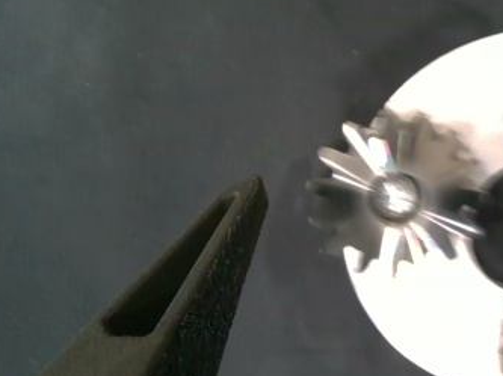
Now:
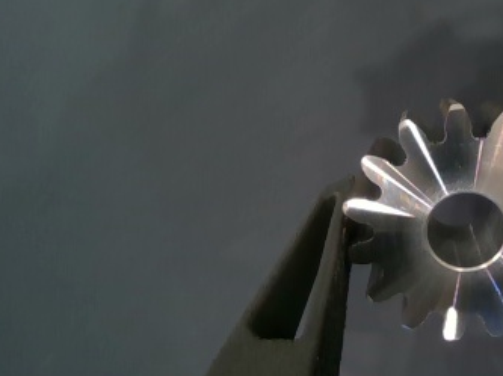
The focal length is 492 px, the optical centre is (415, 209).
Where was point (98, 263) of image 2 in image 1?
out of view
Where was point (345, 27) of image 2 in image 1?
[55, 154]
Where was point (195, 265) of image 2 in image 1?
out of view
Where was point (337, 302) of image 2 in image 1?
on the gripper
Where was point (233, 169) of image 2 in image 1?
out of view
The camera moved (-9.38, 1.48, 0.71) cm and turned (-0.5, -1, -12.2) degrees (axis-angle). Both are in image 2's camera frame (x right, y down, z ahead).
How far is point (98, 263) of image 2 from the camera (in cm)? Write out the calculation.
In image 1: out of view, so can't triangulate
Depth ~ 19.2 cm
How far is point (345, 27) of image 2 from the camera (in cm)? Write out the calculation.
In image 1: (55, 154)
Lens distortion: small
Corrected for the turn = (55, 154) rotated by (0.5, 1, 12.2) degrees = (87, 77)
Parallax in x = 87 - 345 = -258 px
Pixels from centre = 87 - 415 = -328 px
Depth = (focal length * move right - pixels from centre * move ahead) / parallax = (492 * (-9.38) - (-328) * 0.71) / (-258) = (-4614.96 - (-232.88)) / (-258) = -4382.08 / (-258) = 17.0 cm
